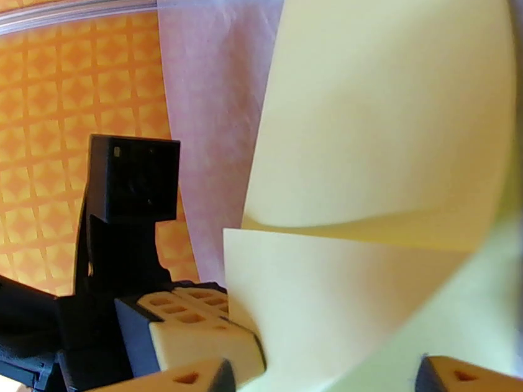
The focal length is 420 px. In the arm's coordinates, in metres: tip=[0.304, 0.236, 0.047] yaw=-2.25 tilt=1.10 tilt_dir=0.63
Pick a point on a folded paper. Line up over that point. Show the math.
Folded paper: pixel (386, 95)
Spot straight below the gripper: (452, 310)
Gap right in the image ~ -0.032 m
Gap up in the image ~ 0.057 m
Image right, in the arm's axes = (cos(yaw), sin(yaw)) = (cos(-2.25), sin(-2.25)) = (-0.628, -0.778)
Image up, in the arm's axes = (-sin(yaw), cos(yaw)) = (0.778, -0.628)
Move = gap right * image right + gap up * image up = -0.032 * (-0.628, -0.778) + 0.057 * (0.778, -0.628) = (0.064, -0.011) m
Target = tip + move = (0.304, 0.236) + (0.064, -0.011) = (0.368, 0.225) m
Distance to move = sqrt(0.064**2 + (-0.011)**2) = 0.065 m
Lined up before the move (within 0.02 m)? 0.065 >= 0.02, so no
